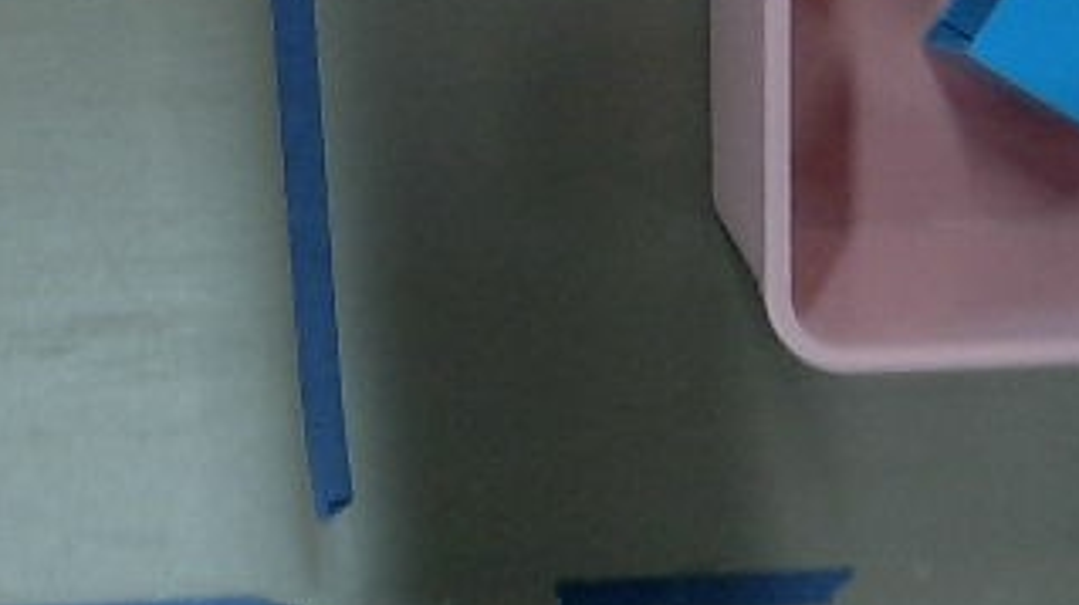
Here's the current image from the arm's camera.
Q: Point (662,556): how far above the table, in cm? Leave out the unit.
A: 0.0
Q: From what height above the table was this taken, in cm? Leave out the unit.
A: 37.2
